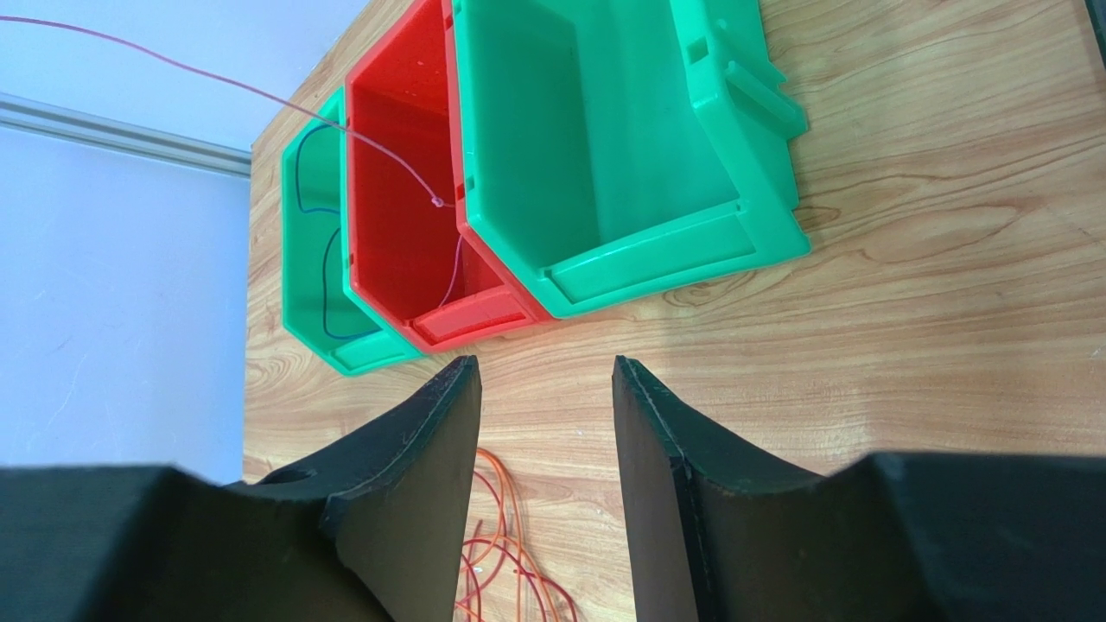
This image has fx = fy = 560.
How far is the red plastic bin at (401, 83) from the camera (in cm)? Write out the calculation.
Physical span ≈ 18.3 cm
Edge pixels: (370, 50), (465, 344)
Span in the image = √((465 − 370)² + (344 − 50)²) = 309 px
Distance = focal length × physical span / span in the image = 560 × 18.3 / 309 = 33.2 cm
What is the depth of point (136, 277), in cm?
73.0
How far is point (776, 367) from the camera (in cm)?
22.0
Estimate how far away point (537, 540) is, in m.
0.311
